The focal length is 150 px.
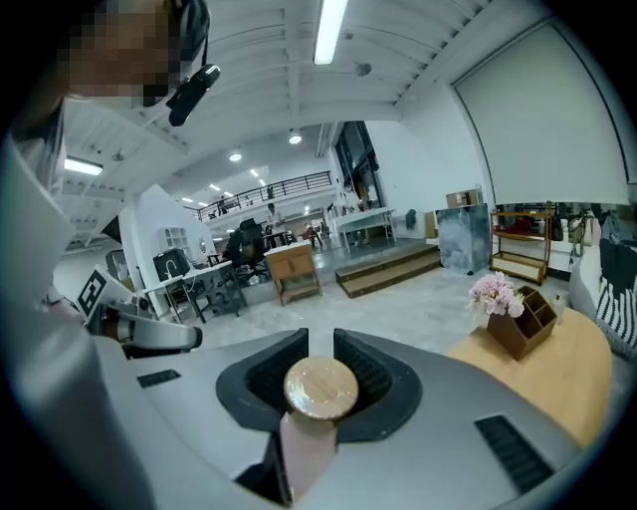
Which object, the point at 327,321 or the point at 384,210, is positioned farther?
the point at 384,210

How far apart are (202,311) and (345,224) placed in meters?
3.049

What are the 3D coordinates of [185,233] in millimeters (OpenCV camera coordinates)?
(-4417, -707, 3825)

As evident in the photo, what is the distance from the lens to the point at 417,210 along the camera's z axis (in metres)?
2.643

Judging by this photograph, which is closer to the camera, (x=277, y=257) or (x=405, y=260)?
(x=277, y=257)

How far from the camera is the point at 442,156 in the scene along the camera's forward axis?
1.682m

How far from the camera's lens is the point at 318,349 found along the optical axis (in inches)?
42.68

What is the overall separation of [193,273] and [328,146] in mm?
7112

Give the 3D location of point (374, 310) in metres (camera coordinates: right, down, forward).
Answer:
(0.520, 0.544, 1.392)

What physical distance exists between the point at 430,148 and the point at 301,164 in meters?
5.679

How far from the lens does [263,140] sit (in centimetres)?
536.1

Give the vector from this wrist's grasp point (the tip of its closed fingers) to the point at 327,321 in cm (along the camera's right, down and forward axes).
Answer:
(6.4, 60.9, 132.7)

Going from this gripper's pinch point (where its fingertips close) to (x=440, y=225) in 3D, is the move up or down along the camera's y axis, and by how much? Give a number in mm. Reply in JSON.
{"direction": "up", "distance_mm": 448}

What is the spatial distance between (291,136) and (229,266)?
6351mm

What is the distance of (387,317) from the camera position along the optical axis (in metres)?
1.224

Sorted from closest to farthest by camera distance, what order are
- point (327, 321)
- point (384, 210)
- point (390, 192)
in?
1. point (327, 321)
2. point (384, 210)
3. point (390, 192)

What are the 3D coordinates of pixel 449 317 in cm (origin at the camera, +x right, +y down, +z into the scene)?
(102.2, 49.7, 93.8)

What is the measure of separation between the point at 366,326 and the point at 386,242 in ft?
7.570

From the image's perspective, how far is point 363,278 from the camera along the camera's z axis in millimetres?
1993

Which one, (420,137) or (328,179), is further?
(328,179)

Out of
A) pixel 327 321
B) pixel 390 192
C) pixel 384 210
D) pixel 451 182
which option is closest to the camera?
pixel 327 321

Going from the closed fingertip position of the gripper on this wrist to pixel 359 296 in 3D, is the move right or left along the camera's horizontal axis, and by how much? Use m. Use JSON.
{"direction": "right", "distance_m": 0.459}

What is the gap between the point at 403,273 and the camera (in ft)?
5.910

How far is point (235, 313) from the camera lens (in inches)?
78.34

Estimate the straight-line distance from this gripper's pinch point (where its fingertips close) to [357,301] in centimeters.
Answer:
167.2

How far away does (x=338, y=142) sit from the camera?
5.844 metres

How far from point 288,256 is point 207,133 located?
7.842 feet
